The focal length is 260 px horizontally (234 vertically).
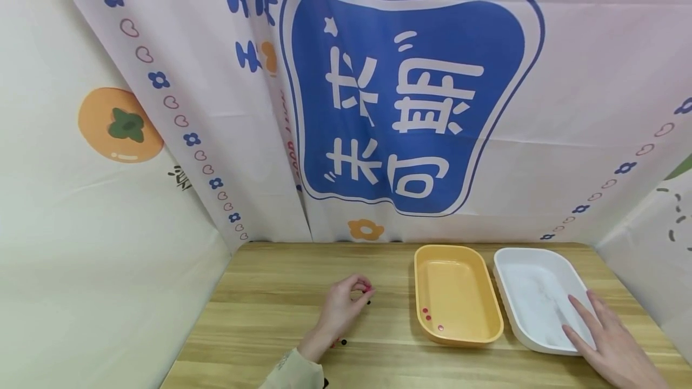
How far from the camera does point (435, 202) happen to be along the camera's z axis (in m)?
0.603

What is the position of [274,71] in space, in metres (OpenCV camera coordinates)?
(-0.146, -0.250, 0.474)

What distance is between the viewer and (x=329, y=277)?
69.9 cm

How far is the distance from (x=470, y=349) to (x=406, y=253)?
0.287m

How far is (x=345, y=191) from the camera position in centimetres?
65.2

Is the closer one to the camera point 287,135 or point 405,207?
point 287,135

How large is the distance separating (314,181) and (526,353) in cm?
60.2

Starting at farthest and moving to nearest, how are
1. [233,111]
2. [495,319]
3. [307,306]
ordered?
[307,306], [495,319], [233,111]

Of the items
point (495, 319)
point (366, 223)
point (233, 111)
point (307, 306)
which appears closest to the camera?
point (233, 111)

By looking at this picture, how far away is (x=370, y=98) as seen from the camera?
1.416 ft

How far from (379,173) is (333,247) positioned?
32.7 cm

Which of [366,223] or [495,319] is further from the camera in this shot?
[366,223]

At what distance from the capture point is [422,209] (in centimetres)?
62.9

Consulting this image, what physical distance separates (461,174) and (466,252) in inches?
9.64

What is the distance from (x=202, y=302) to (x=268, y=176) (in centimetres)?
38.4

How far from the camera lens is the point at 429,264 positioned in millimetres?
673

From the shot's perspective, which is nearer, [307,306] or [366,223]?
[307,306]

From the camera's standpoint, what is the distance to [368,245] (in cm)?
78.3

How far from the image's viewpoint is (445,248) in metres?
0.666

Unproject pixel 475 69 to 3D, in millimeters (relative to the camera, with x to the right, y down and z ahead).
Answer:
(183, -212, 394)

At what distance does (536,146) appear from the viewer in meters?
0.473

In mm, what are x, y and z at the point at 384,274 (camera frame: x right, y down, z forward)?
(79, 234, 690)

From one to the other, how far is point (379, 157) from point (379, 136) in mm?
74
